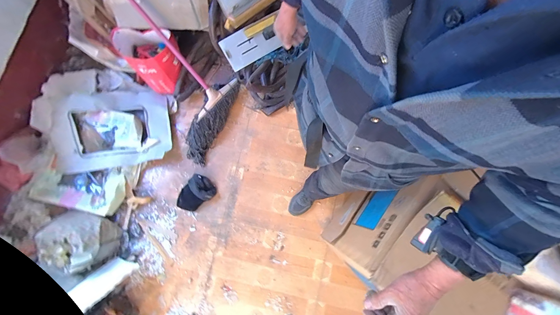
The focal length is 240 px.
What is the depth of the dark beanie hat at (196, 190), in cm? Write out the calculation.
Edges: (209, 178), (184, 210)
Real size: about 22.2 cm
Size in the image = sqrt((209 - 184)^2 + (210 - 178)^2) = 41 px
Depth = focal length * real size / size in the image = 240 * 22.2 / 41 = 130.0 cm
